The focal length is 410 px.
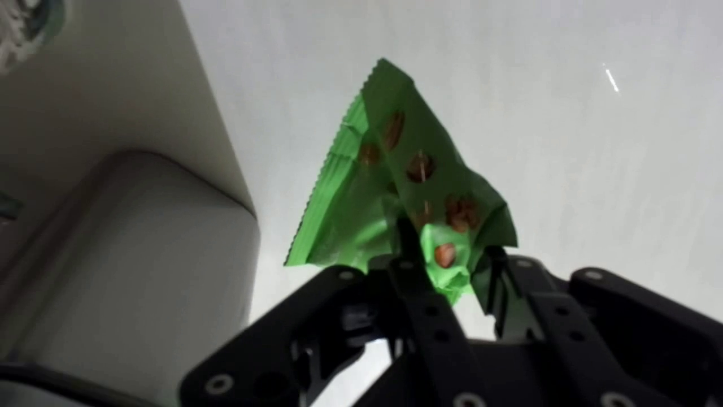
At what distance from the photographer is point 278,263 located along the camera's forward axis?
33.7 centimetres

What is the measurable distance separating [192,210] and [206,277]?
5.1 cm

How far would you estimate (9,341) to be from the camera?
0.153m

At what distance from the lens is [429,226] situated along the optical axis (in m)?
0.152

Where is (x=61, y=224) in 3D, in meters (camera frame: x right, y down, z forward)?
(-0.160, 0.010, 0.219)

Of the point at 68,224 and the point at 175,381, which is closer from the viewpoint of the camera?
the point at 175,381

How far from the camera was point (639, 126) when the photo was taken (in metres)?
0.309

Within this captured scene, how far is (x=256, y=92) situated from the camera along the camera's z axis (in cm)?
26.2

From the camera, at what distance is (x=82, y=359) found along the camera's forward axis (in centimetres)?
15.9

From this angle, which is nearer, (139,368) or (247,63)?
(139,368)

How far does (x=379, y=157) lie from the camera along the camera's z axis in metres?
0.169

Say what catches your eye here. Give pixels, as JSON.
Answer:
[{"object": "crinkled green plastic-film packet", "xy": [406, 174]}]

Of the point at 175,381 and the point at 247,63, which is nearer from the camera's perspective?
the point at 175,381

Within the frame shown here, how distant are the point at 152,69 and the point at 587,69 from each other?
27.9cm

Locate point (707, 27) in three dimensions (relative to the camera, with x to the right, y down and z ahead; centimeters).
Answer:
(22.6, -11.7, 27.4)

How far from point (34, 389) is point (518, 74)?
29.5 cm

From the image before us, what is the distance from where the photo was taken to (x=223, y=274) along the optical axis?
0.802 feet

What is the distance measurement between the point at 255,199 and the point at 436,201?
0.183 m
